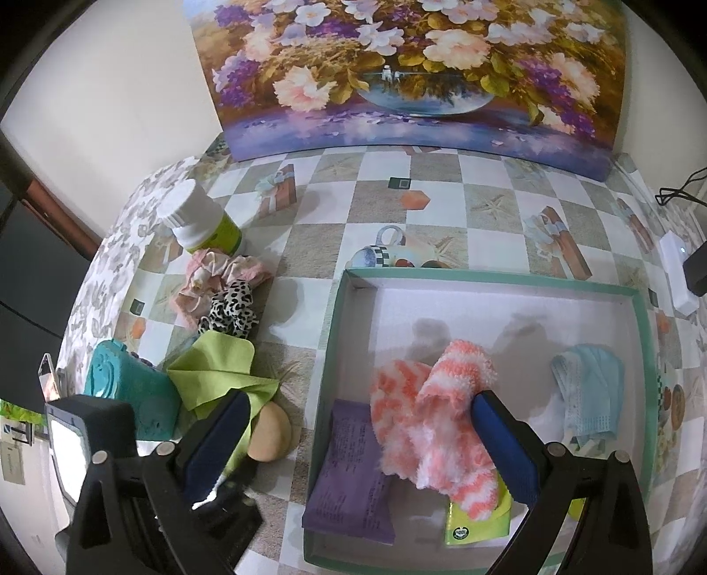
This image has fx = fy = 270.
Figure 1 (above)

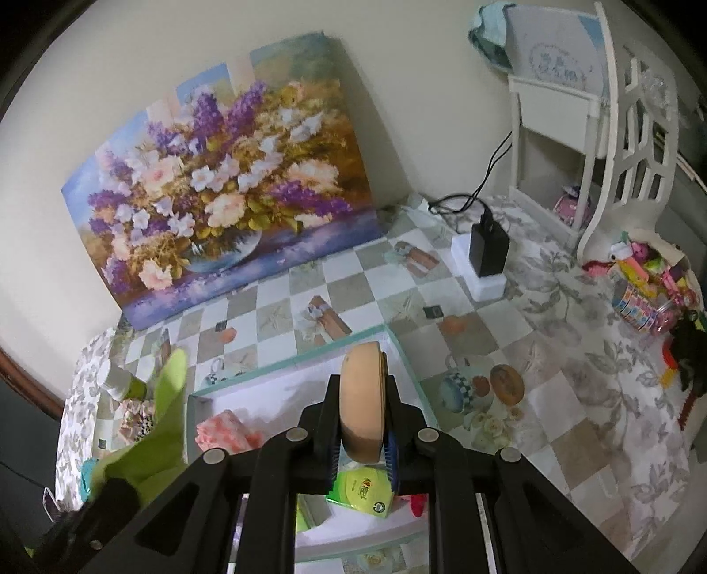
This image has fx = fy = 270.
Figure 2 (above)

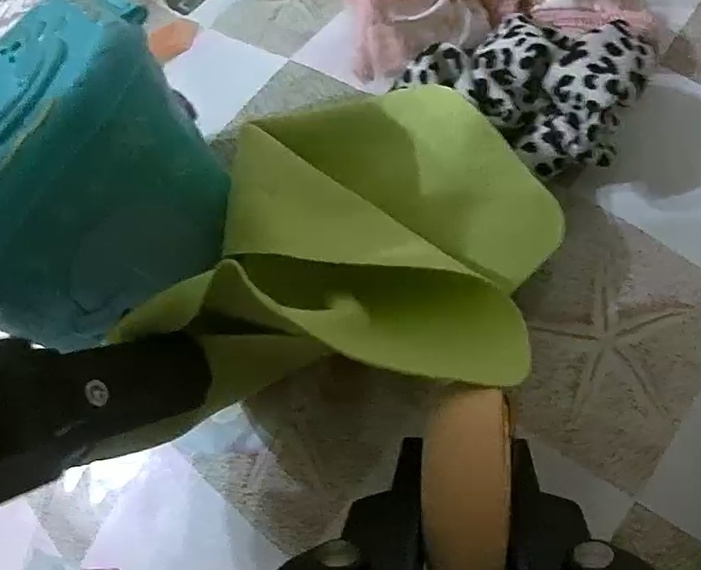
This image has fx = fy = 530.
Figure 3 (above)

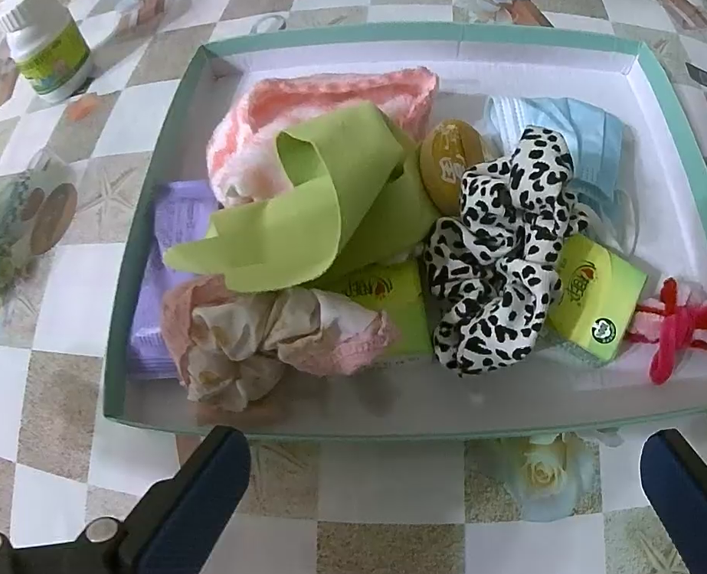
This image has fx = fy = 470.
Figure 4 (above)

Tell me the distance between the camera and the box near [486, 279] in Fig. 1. approximately 0.196 meters
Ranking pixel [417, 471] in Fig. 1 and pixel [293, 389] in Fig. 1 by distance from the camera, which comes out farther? pixel [293, 389] in Fig. 1
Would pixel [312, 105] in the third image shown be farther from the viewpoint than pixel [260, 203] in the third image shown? yep
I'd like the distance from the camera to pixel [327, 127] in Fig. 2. approximately 0.348 meters
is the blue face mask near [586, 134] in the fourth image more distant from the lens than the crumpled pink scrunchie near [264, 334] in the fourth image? yep
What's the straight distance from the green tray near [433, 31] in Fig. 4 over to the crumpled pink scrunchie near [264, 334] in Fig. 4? approximately 0.213 meters
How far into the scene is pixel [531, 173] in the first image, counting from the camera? approximately 0.261 meters
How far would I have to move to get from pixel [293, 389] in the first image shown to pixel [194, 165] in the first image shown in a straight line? approximately 0.497 meters
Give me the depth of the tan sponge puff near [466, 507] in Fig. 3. approximately 0.081 meters
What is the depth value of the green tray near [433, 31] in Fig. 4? approximately 0.254 meters
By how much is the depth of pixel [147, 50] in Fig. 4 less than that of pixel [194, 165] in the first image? 0.091 meters
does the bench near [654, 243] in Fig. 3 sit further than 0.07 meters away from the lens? yep
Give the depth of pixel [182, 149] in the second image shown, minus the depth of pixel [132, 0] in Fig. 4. -0.058 meters
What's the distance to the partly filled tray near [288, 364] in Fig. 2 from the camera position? approximately 0.323 meters
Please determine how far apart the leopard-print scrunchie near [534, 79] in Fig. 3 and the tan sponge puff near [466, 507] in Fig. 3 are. approximately 0.105 meters
